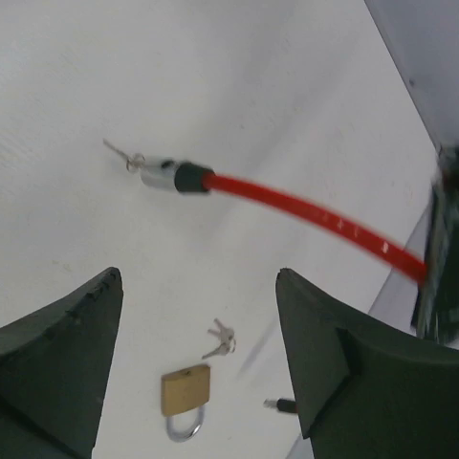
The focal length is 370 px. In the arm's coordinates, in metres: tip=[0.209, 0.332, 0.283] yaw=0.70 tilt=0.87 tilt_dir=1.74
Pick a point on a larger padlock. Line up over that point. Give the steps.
Larger padlock: at (185, 394)
Where the gripper would land: (67, 212)
Offset right in the picture ≈ 0.125 m
Offset up in the picture ≈ -0.233 m
Picture right, in the arm's axes = (cos(yaw), sin(yaw)) = (cos(0.70), sin(0.70)) = (0.765, 0.644)
Picture up, in the arm's axes = (-sin(yaw), cos(yaw)) = (-0.644, 0.765)
Move = offset right × picture right + offset up × picture up = 0.125 × (0.765, 0.644) + (-0.233) × (-0.644, 0.765) = (0.246, -0.098) m
Target = tip + move = (0.209, 0.332) + (0.246, -0.098) = (0.455, 0.234) m
Length of the move = √(0.246² + (-0.098)²) = 0.265 m
Lined up to begin with (within 0.02 m)? 0.265 ≥ 0.02, so no
